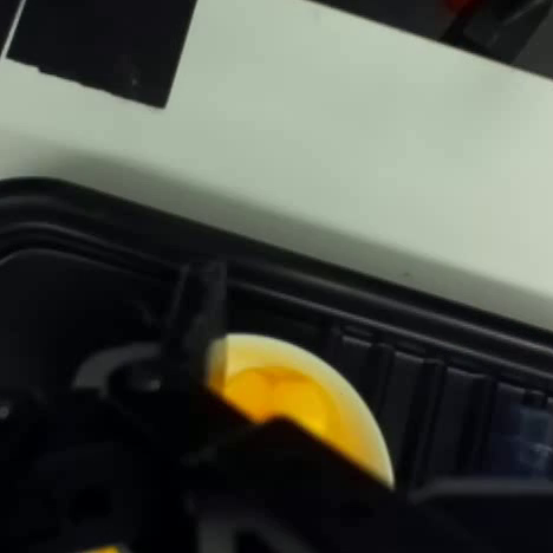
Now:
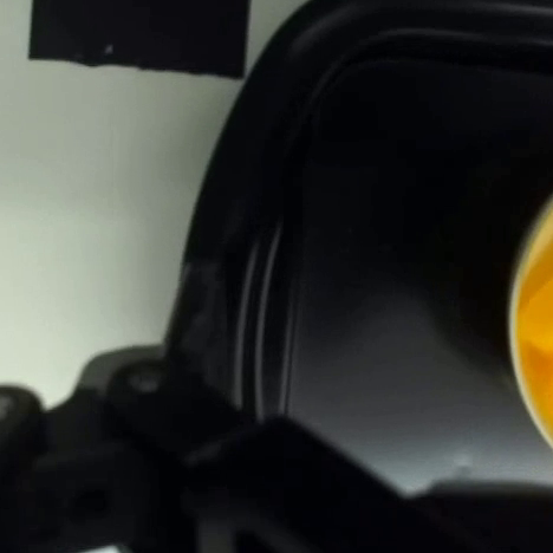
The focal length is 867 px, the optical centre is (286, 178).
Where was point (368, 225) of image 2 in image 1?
[3, 382]
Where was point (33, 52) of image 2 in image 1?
out of view
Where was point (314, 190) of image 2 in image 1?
out of view
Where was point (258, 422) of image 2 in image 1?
on the gripper
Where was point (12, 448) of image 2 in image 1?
on the gripper
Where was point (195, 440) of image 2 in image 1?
on the gripper
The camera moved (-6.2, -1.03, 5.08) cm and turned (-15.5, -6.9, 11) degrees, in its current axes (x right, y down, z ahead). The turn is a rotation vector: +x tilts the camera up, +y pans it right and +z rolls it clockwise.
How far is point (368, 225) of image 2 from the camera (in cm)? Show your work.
In image 1: (3, 382)
Lens distortion: small
With the camera's turn undone = (3, 382) rotated by (15.5, 6.9, -11) degrees = (141, 180)
Shift in x = 141 - 368 = -227 px
Pixels from centre = 141 - 286 = -145 px
Depth = (focal length * move right - pixels from centre * move ahead) / shift = (867 * (-6.2) - (-145) * 5.08) / (-227) = (-5375.4 - (-736.6)) / (-227) = -4638.8 / (-227) = 20.4 cm
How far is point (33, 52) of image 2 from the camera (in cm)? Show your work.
In image 1: out of view, so can't triangulate
Depth ~ 19.9 cm
